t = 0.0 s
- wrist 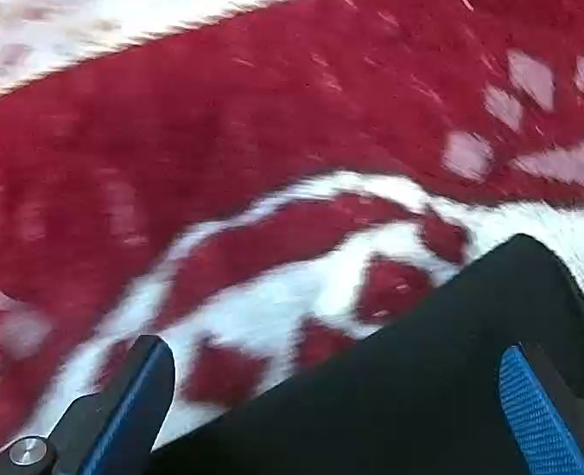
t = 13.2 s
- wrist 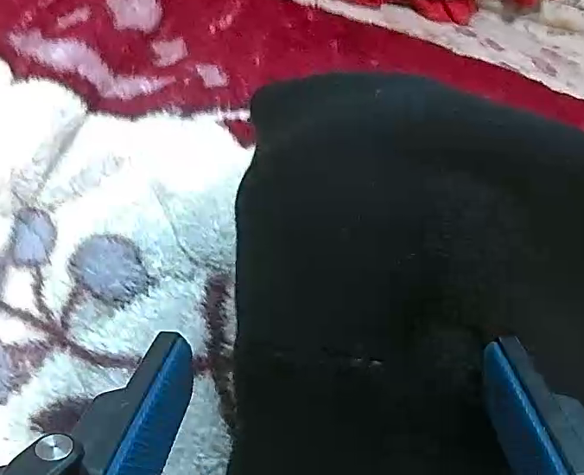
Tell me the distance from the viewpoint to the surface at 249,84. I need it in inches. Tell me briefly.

Roughly 8.8 in.

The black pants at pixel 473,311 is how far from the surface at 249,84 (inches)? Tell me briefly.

Roughly 5.7 in in a straight line.

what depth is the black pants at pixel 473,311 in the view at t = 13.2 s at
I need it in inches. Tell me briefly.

Approximately 4.8 in.

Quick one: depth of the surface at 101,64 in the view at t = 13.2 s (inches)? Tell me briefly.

About 7.9 in from the camera.

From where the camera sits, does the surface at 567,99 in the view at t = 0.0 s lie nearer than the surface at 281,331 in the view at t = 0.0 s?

No.

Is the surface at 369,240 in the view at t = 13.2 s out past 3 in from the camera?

Yes.

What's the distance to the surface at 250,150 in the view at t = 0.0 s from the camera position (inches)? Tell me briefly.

About 6.9 in from the camera.

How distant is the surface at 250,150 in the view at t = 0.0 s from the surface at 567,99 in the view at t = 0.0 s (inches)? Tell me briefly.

Around 5.3 in.

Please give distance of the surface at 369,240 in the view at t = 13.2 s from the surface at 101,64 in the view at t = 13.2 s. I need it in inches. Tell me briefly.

It comes to 5.6 in.

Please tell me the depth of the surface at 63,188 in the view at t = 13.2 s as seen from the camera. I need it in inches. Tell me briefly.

I'd say 6.9 in.

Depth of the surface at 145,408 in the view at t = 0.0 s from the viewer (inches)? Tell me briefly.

Depth: 3.9 in.

